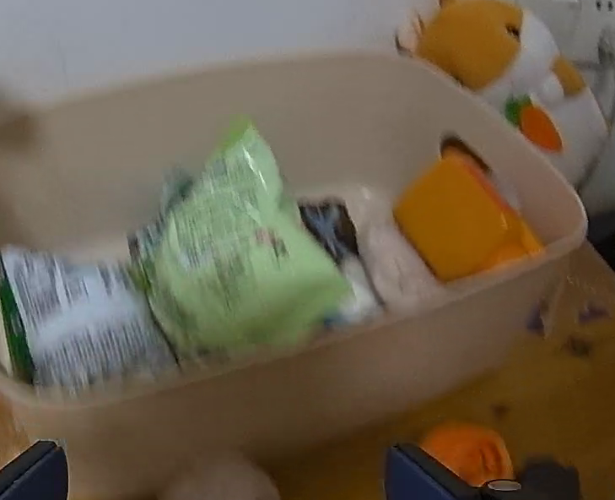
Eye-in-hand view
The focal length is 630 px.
Which is at less depth: the orange hamster plush located at [500, 62] or the beige bin located at [298, 392]?
(A) the beige bin
(B) the orange hamster plush
Answer: (A)
What's the camera depth reading for the orange block located at [462, 210]?
(A) 66.3 cm
(B) 31.5 cm
Answer: (B)
Which would the camera see as farther away: the spot at [153, 308] or the spot at [423, 103]?
(A) the spot at [423, 103]
(B) the spot at [153, 308]
Answer: (A)
Find the distance between the white-green packet located at [78, 324] and the orange block located at [462, 210].
(A) 19.7 cm
(B) 12.9 cm
Answer: (A)
Estimate the distance from the camera to the spot at [56, 247].
(A) 64.0 cm
(B) 36.5 cm
Answer: (B)
So how far away from us is the green snack bag located at [239, 248] in this picture?
(A) 98.1 cm
(B) 26.8 cm
(C) 63.7 cm
(D) 41.3 cm
Answer: (B)
I'm trying to figure out how much farther back the spot at [571, 2] is than the white-green packet located at [78, 324]. Any idea?
(A) 18.0 cm
(B) 33.8 cm
(C) 63.6 cm
Answer: (A)
